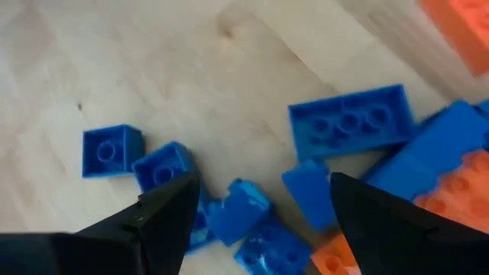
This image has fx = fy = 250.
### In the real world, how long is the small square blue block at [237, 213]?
3.1 centimeters

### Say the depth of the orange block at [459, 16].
14.3 centimeters

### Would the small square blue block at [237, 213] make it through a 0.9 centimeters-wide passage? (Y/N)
N

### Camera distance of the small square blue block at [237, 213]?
12.7 centimeters

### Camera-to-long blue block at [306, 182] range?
12.5 centimeters

